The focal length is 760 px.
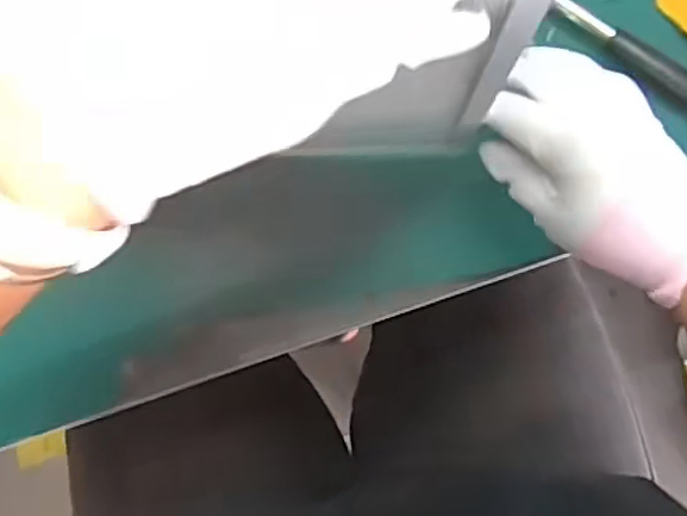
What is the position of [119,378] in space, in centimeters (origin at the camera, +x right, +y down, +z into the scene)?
(-13.3, 7.0, 45.8)

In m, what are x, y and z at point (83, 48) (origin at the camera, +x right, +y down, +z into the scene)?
(-0.067, -0.054, 0.192)

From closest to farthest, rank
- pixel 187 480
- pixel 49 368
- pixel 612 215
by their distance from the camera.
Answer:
pixel 612 215 < pixel 49 368 < pixel 187 480

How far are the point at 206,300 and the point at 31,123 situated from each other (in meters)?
0.283

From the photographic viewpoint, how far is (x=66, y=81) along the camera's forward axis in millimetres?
192

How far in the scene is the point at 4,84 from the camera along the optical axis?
0.605 feet

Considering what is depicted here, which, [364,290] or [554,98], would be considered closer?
[554,98]

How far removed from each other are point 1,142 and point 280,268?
290mm

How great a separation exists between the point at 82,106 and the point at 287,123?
0.059 metres

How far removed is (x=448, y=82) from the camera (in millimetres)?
454

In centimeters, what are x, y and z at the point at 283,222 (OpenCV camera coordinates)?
(-3.7, -2.3, 47.0)

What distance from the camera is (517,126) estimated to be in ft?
1.338

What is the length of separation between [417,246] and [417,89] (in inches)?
3.78

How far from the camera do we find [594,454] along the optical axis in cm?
63.2

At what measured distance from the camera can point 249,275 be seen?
468mm

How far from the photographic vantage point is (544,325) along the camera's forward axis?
0.668 meters

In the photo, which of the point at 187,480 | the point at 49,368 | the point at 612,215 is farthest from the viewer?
the point at 187,480

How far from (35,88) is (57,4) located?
22mm

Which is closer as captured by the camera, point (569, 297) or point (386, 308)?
point (386, 308)

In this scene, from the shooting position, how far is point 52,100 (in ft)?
0.629

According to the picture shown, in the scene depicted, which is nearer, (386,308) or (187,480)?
(386,308)

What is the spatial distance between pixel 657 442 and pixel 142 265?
2.256 ft

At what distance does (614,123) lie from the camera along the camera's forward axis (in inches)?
16.13
